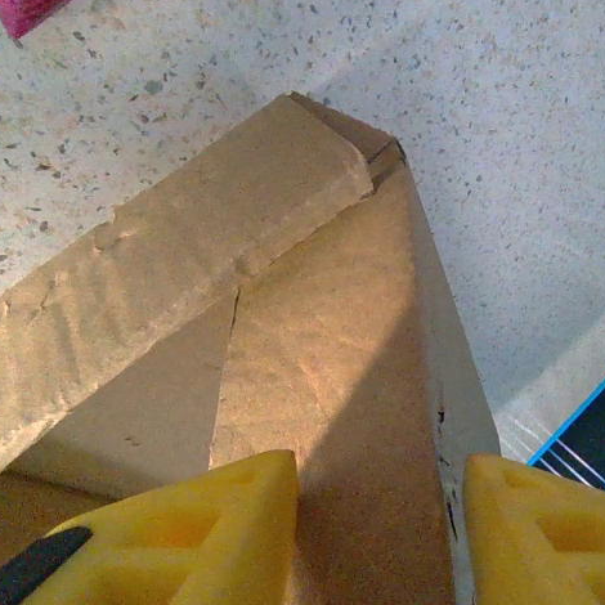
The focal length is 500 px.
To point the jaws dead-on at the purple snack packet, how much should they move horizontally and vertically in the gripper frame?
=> left 0.082 m, then up 0.079 m
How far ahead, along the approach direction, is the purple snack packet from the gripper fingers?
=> 0.060 m
